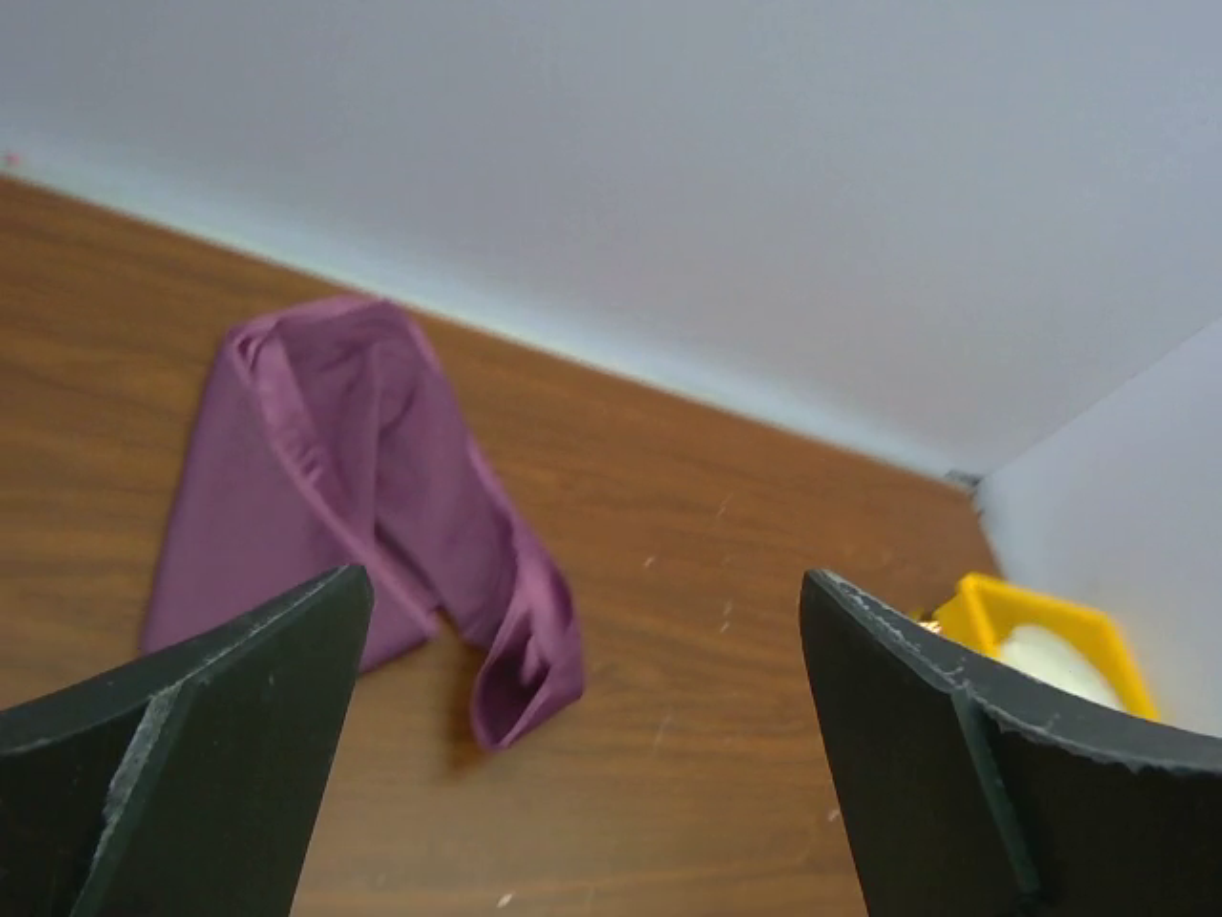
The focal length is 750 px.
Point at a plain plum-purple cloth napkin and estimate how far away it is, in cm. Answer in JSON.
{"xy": [333, 453], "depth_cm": 52.7}
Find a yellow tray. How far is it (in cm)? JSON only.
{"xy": [986, 610], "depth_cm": 77.3}
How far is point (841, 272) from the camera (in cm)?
73.5
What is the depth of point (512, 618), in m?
0.519
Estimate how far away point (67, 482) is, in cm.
43.5
